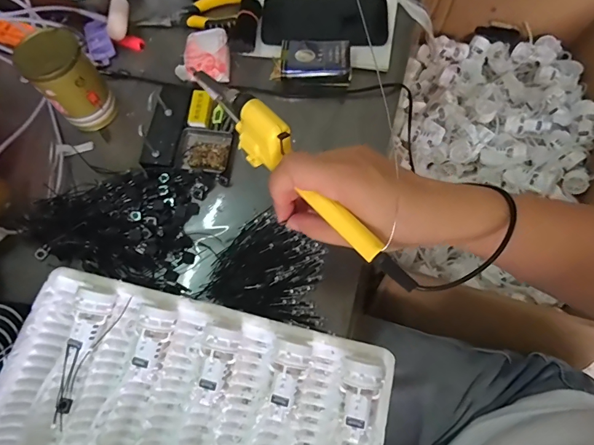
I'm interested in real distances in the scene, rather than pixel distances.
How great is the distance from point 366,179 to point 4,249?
1.389 feet

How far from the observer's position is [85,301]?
0.355 m

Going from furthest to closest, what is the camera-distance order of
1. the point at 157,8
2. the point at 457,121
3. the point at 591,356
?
the point at 457,121 > the point at 157,8 > the point at 591,356

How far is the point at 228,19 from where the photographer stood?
528 mm

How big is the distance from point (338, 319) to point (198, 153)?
0.855 ft

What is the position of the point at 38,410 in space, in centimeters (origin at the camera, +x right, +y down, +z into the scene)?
(-23.7, 17.2, 35.2)

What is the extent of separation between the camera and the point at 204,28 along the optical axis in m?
0.533

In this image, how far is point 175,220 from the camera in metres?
0.436

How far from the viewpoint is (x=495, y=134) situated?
68.0 cm

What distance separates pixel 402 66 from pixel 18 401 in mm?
567

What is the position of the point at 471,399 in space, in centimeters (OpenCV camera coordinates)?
(19.5, 19.9, 43.1)

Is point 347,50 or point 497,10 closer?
point 347,50

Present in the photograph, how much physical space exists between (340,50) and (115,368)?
440 millimetres

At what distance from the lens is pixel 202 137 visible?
468 millimetres

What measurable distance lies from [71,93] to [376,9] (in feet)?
1.325

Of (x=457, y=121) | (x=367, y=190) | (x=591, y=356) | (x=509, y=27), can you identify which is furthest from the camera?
(x=509, y=27)

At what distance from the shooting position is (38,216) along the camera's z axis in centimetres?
43.3

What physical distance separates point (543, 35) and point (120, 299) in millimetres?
879

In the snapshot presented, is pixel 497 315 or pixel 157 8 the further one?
pixel 157 8

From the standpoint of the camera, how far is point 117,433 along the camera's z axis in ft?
1.155

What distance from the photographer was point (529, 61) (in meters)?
0.751

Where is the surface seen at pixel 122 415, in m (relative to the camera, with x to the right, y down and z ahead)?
(-0.160, 0.177, 0.354)

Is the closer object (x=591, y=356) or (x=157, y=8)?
(x=591, y=356)
